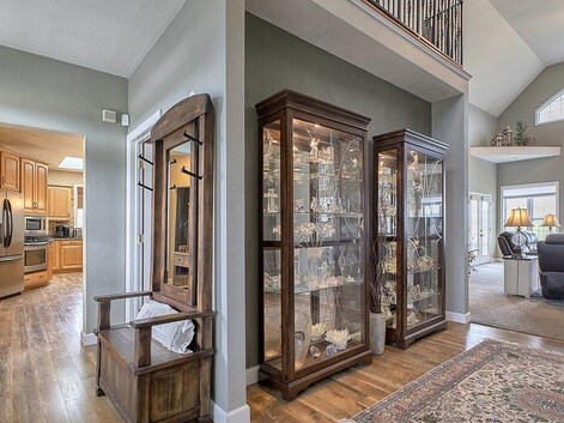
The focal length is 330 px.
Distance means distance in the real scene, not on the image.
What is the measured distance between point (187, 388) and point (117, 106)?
3.03 m

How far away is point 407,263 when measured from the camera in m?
3.28

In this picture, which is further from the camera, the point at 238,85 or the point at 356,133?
the point at 356,133

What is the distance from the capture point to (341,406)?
6.93ft

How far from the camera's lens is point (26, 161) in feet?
21.3

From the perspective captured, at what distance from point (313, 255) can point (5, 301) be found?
218 inches

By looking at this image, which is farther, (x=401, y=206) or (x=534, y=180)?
(x=534, y=180)

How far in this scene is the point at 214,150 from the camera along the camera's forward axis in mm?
2124

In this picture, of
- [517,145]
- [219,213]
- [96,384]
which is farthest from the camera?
[517,145]

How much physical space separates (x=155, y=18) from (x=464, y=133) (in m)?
3.53

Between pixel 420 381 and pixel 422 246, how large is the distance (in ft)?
5.05

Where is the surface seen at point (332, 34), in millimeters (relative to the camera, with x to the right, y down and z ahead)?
(435, -1483, 2820)

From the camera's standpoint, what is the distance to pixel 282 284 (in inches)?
91.0

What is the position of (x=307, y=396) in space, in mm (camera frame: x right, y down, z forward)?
(184, 1302, 2279)

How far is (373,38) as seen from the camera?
287 centimetres

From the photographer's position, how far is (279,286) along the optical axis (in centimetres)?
238

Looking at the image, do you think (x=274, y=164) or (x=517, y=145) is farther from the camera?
(x=517, y=145)

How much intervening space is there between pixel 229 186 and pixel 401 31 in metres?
2.39

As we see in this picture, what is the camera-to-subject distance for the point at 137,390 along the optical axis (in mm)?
1780

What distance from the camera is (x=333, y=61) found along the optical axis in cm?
319

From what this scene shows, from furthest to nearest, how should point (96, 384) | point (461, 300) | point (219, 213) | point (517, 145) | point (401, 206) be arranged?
point (517, 145) > point (461, 300) > point (401, 206) > point (96, 384) > point (219, 213)

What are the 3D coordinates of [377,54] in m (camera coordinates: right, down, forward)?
(0.92, -1.47, 3.12)

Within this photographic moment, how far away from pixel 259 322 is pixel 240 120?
1.52 metres
